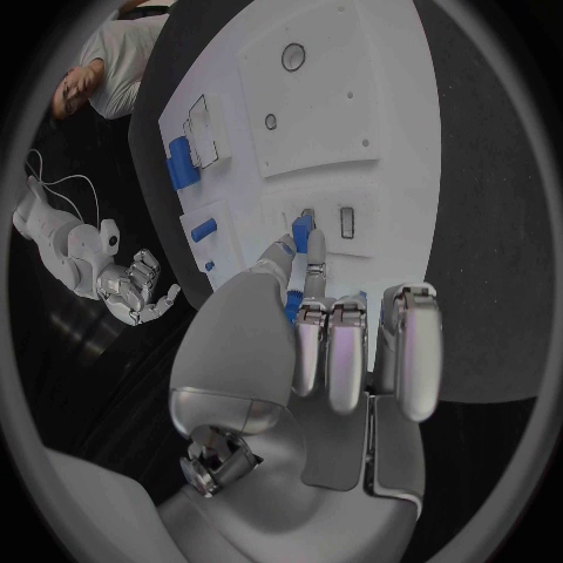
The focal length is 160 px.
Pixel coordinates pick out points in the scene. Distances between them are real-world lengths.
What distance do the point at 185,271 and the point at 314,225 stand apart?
0.375 m

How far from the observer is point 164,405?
2.181 feet

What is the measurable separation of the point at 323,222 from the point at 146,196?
0.499 meters

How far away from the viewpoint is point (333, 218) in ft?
0.434

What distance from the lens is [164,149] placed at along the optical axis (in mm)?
214

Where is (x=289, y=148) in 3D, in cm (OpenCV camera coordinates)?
(0.5, -9.3, 12.0)

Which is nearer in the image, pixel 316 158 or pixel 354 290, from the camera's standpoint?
pixel 316 158

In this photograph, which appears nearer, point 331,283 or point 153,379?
point 331,283

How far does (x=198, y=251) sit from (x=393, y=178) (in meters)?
0.295

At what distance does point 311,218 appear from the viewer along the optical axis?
138mm

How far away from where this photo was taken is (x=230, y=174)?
17.2cm

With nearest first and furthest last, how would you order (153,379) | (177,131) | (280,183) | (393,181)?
(393,181) < (280,183) < (177,131) < (153,379)

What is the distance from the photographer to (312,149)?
111 millimetres

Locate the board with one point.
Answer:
[400,119]

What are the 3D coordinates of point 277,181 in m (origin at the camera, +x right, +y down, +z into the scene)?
(-0.006, -0.082, 0.149)

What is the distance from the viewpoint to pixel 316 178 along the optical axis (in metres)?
0.129

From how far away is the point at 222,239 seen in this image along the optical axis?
217 millimetres

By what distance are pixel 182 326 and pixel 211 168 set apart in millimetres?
1288
